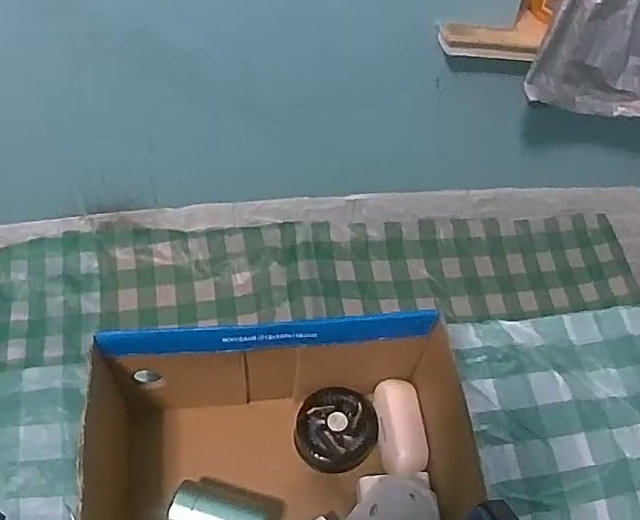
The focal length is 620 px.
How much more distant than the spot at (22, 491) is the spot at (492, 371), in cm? Roughly 9.9cm.
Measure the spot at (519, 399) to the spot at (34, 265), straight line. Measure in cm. 77.4cm or so.
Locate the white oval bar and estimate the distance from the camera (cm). (403, 426), 42.5cm
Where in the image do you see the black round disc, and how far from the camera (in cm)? (336, 428), 42.6cm
